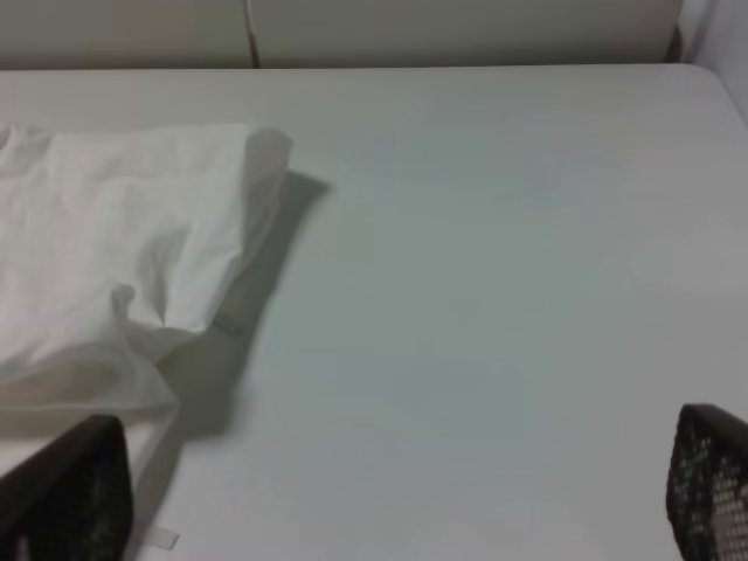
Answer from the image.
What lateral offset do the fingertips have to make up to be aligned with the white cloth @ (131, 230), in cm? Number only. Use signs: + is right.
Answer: -15.3
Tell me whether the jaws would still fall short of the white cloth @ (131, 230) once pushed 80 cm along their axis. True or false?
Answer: False.
